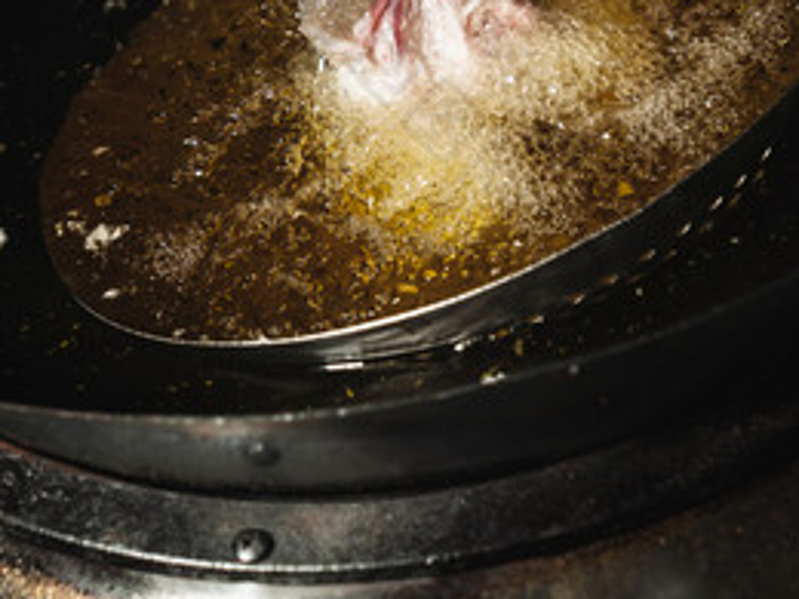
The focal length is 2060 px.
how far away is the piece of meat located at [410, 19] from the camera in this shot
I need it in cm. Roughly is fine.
70 cm

